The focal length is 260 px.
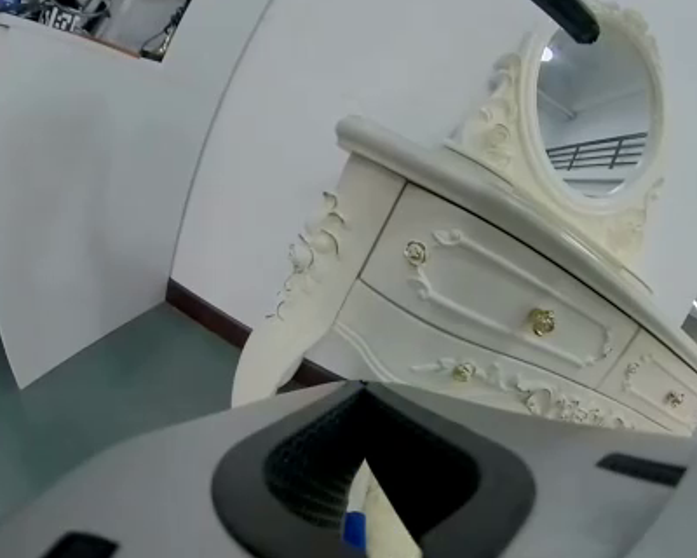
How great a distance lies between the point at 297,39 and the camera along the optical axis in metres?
0.56

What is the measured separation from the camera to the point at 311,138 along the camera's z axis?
2.116 ft

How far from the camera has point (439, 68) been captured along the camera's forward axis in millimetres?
522

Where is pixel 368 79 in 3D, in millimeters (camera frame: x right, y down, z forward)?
(46, -512, 567)

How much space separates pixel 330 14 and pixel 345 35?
8.7 centimetres

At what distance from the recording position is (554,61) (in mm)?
449

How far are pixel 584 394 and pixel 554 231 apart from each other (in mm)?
288

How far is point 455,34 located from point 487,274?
67.8 cm

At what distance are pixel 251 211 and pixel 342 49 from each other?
1.713 feet

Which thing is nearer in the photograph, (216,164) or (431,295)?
(431,295)

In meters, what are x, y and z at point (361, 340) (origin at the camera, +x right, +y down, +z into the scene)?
(0.015, 0.073, 0.307)

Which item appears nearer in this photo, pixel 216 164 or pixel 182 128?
pixel 182 128

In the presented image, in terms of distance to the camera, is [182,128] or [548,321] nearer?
[548,321]

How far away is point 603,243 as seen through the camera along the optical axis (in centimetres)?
55.4

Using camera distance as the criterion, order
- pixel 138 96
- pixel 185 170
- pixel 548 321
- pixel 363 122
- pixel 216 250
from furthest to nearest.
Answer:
pixel 216 250 > pixel 185 170 > pixel 138 96 > pixel 548 321 > pixel 363 122

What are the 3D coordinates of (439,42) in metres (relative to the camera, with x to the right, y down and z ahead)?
(0.228, -0.600, 0.497)

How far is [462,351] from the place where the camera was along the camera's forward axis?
0.28 m

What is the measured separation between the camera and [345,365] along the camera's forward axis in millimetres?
857

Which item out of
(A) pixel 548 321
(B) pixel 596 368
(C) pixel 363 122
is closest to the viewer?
(C) pixel 363 122

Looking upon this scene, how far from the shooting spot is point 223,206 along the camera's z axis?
0.75 meters

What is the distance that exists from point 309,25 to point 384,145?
673 mm

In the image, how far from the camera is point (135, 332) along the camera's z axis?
2.380 ft

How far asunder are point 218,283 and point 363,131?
0.79 metres
